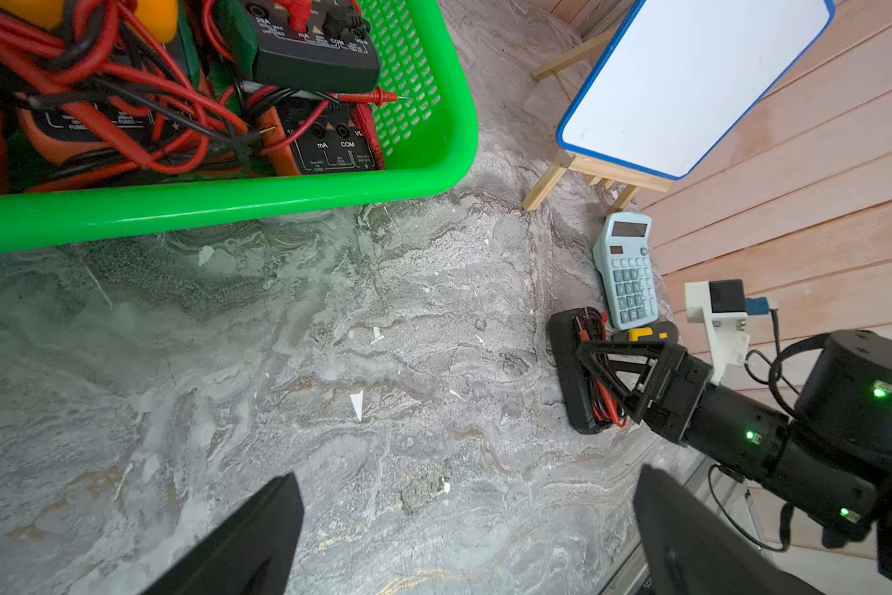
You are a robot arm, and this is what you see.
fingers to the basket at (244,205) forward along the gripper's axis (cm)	8.5
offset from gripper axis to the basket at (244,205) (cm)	left by 9.3 and up by 4.8
